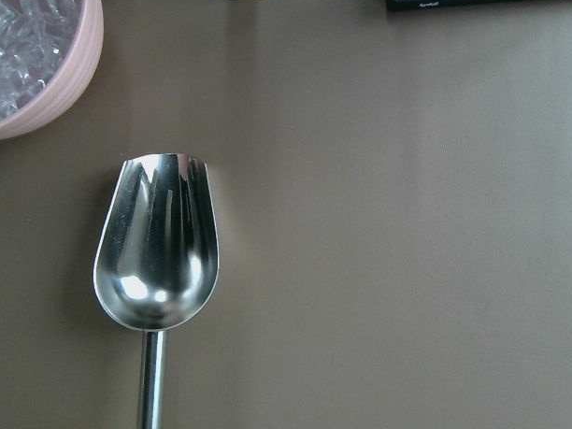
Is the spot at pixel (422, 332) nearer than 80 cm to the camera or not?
yes
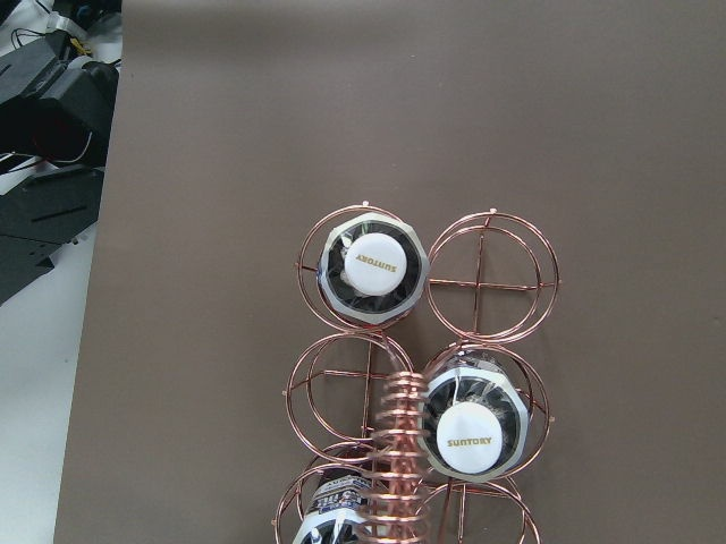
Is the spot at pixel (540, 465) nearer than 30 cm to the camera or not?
no
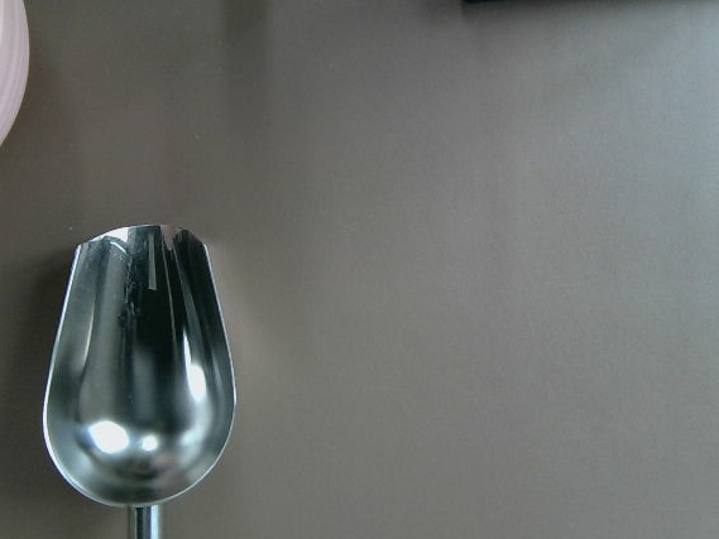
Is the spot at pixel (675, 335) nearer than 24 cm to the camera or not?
no
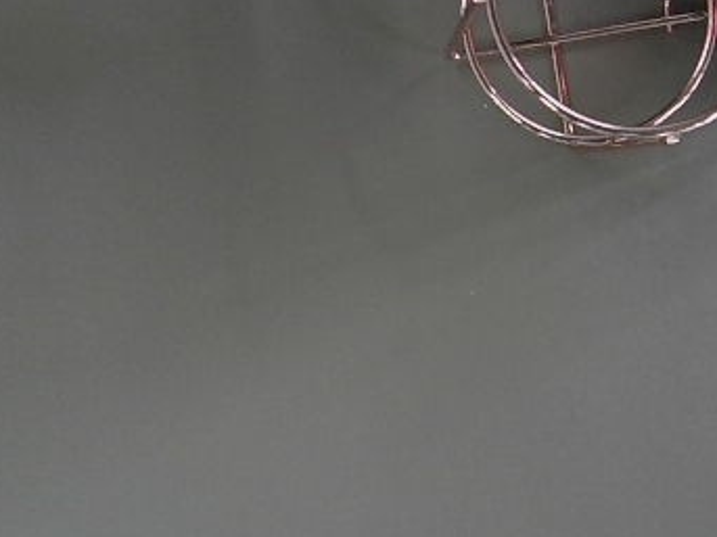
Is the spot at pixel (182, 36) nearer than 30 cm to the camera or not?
no
